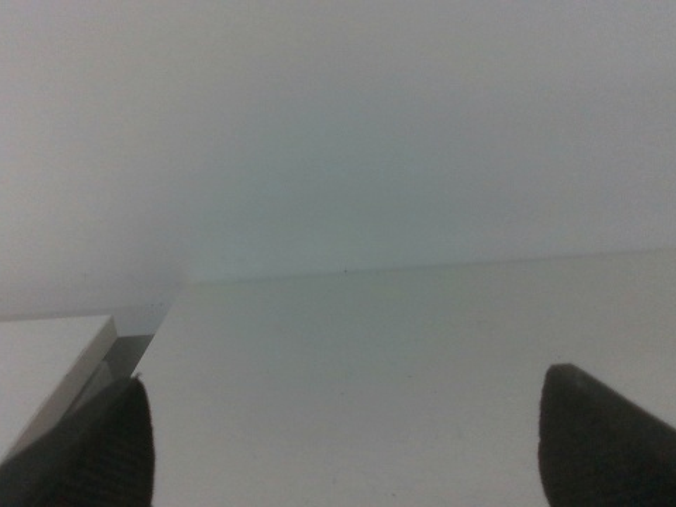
In camera coordinates, point <13, 416> has a depth of 47.9 centimetres.
Relative to the camera, point <303, 310> sits at a depth of 59.5 centimetres.
The range from the camera to point <448, 237> is 64.7 centimetres.
